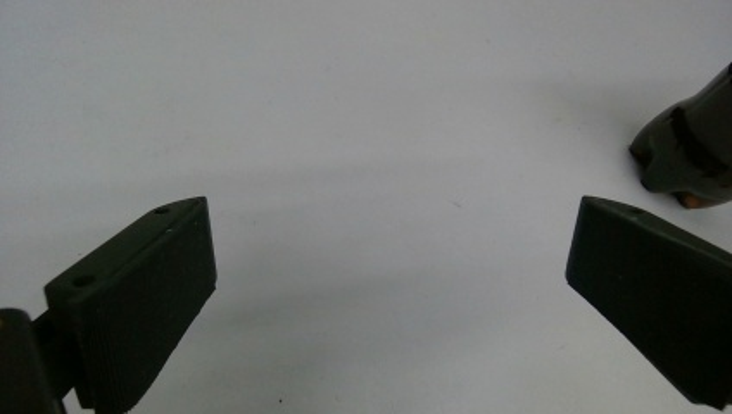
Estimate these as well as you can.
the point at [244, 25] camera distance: 21 cm.
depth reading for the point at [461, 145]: 21 cm.
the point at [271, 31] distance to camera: 21 cm.
